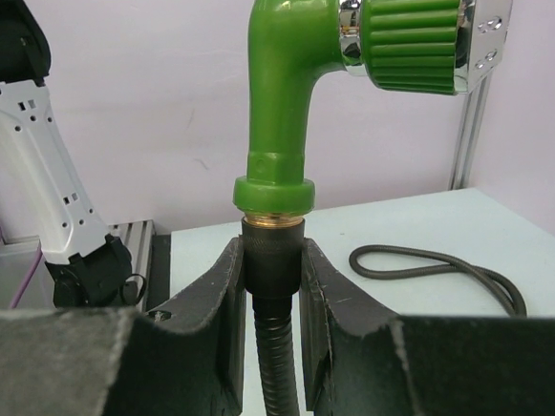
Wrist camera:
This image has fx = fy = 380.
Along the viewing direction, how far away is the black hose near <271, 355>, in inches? ~5.3 in
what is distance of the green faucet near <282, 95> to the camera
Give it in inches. ~4.6 in
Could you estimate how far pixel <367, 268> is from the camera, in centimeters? ~63.1 cm
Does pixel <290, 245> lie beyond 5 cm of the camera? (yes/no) yes
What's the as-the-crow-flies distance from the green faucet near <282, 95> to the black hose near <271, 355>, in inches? ~3.5 in
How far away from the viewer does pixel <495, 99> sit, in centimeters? ~77.7 cm
